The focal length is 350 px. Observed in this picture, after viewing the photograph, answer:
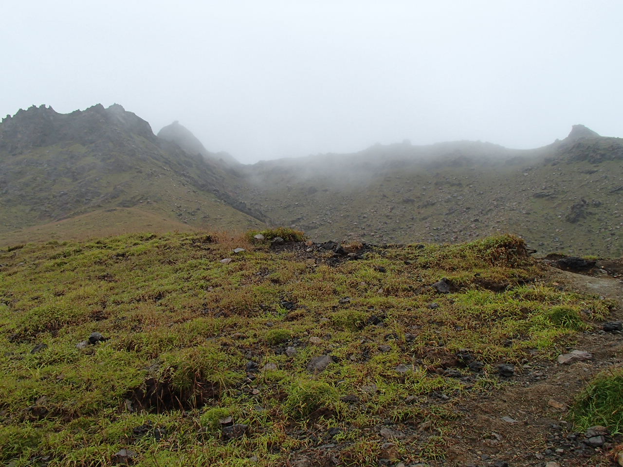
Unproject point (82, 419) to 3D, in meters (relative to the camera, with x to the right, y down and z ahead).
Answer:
(-2.53, 2.05, 3.87)

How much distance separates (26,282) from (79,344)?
625 centimetres

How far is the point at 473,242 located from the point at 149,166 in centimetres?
7450

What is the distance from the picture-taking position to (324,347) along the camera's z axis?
5207mm

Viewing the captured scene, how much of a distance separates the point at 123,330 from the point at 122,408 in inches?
94.8

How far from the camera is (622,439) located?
2.93 metres

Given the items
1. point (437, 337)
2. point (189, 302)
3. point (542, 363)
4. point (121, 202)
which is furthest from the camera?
point (121, 202)

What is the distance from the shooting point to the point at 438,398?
12.9 ft

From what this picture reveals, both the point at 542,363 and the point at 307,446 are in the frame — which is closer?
the point at 307,446

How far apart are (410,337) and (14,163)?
86.7 metres

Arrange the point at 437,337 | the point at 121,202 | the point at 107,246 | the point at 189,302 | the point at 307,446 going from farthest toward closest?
1. the point at 121,202
2. the point at 107,246
3. the point at 189,302
4. the point at 437,337
5. the point at 307,446

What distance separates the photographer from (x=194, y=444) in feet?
11.3

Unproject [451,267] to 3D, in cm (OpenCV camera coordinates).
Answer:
(328, 79, 819)

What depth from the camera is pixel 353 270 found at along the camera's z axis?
878 centimetres

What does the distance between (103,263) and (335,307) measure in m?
8.44

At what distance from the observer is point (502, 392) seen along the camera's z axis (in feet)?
12.8

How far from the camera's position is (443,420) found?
11.6 feet

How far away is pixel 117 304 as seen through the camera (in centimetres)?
784

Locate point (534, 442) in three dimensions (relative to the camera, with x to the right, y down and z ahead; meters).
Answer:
(1.97, 1.85, 3.10)

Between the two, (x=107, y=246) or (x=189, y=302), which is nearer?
(x=189, y=302)

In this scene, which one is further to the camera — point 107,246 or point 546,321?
point 107,246

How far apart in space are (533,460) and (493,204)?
67763 millimetres

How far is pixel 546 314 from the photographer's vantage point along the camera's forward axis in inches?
215
